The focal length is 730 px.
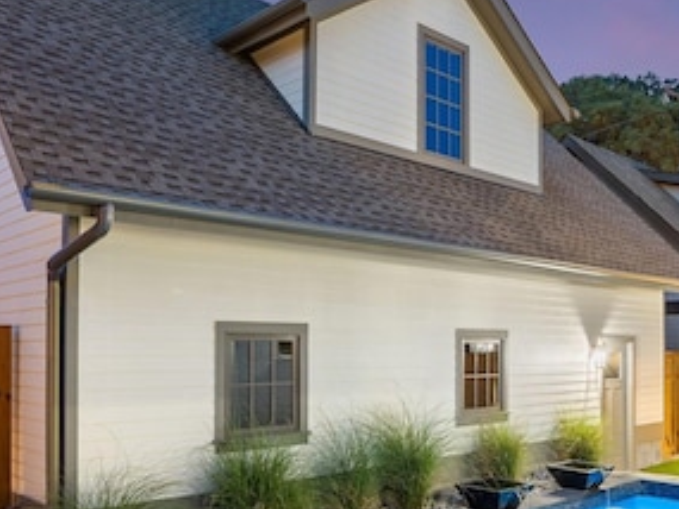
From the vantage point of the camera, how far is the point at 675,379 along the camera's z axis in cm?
1264

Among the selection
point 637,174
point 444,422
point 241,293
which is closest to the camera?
point 241,293

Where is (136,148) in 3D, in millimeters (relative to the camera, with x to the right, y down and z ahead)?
(-1698, -877, 6437)

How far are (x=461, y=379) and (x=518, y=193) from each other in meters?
3.17

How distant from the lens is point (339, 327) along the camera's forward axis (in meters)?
7.69

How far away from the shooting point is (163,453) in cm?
627

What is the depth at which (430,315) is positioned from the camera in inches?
342

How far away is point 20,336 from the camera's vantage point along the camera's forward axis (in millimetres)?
6703

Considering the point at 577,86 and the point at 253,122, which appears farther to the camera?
the point at 577,86

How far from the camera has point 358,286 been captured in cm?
794

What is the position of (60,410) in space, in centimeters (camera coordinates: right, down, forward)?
(-219, 125, 586)

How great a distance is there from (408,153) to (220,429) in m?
4.47

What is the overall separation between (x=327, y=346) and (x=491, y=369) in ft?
9.56

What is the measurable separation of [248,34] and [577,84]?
30.2 meters

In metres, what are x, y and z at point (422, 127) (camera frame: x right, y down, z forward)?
(1.12, -1.65, 9.69)

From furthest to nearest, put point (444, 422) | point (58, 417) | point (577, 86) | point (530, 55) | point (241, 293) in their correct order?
point (577, 86) → point (530, 55) → point (444, 422) → point (241, 293) → point (58, 417)

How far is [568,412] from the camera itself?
34.2 feet

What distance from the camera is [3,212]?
719 cm

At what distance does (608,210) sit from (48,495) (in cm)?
1020

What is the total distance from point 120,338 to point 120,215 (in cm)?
102

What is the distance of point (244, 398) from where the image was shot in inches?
273

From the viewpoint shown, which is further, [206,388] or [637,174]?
[637,174]
